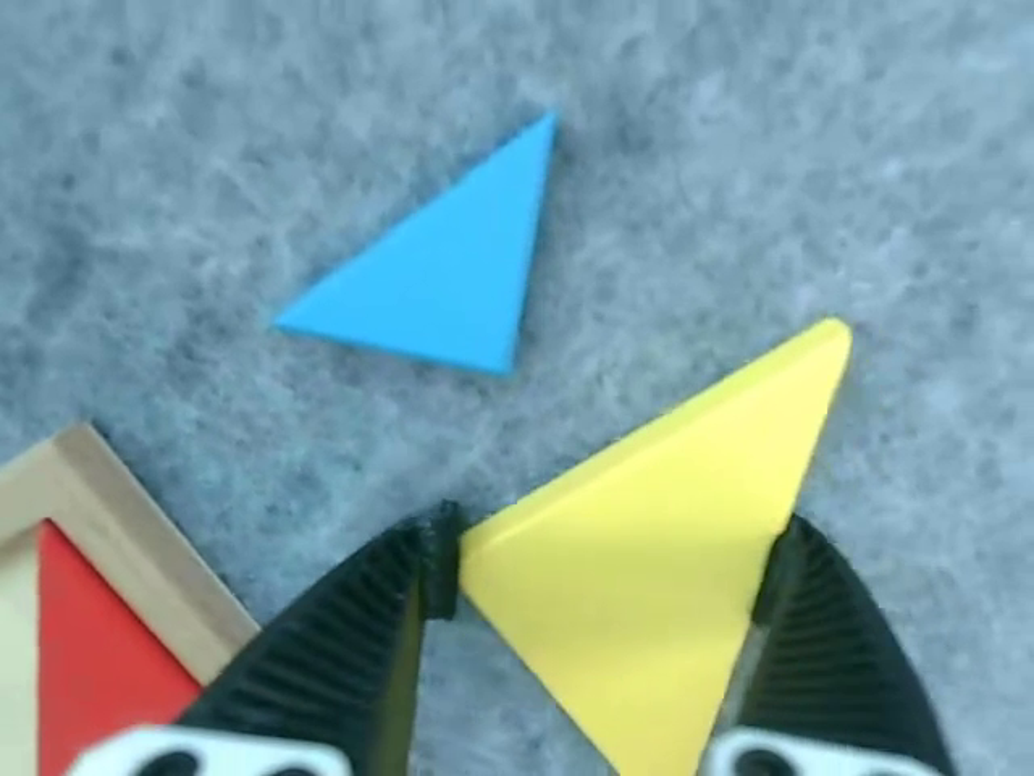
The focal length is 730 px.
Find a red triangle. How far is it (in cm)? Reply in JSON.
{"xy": [109, 678], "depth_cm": 12.3}
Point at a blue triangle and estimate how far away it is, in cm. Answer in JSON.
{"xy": [432, 291], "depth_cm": 9.7}
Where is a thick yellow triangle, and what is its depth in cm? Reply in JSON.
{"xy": [619, 577], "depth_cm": 11.3}
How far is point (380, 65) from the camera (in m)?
0.095
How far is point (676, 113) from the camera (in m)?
0.095
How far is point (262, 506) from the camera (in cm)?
12.1
